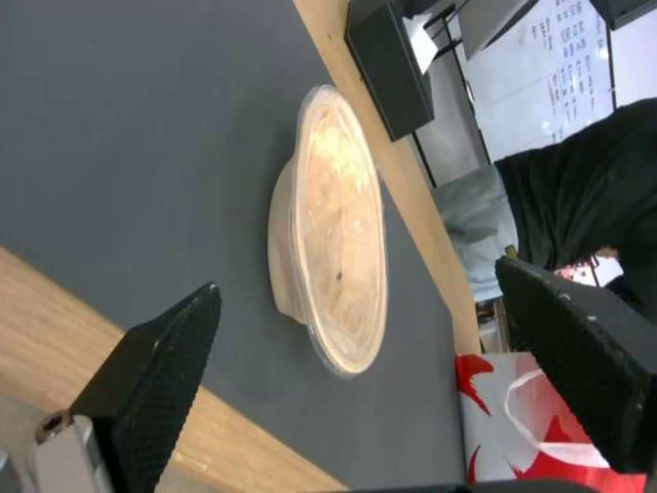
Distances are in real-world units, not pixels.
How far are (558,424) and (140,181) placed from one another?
63.6 cm

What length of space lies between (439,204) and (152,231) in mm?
1285

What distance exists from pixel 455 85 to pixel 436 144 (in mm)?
421

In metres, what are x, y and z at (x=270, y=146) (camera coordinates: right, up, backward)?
(-0.058, 0.079, -0.328)

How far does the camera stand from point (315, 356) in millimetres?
318

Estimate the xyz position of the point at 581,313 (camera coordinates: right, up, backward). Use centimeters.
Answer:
(6.4, -1.2, -8.3)

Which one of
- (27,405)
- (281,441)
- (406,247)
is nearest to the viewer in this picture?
(27,405)

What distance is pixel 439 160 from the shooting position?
117.66 inches

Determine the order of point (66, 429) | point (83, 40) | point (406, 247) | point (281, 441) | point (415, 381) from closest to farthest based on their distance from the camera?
point (66, 429), point (83, 40), point (281, 441), point (415, 381), point (406, 247)

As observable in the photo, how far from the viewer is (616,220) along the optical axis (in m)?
1.00

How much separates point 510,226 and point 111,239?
4.081 ft

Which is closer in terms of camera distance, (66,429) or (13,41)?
(66,429)

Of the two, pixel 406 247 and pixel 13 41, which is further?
pixel 406 247

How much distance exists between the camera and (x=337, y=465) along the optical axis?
0.31 metres

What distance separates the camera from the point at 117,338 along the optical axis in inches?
6.81

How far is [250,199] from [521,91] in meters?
2.76

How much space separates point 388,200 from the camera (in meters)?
0.59

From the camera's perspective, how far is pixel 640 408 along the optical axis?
0.224ft

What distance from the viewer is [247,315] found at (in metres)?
0.26

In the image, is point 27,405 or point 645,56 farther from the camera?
point 645,56

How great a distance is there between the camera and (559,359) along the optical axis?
90 mm

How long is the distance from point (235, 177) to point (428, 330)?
0.47 m

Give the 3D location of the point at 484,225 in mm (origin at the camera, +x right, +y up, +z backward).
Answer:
(572, 74, -1215)
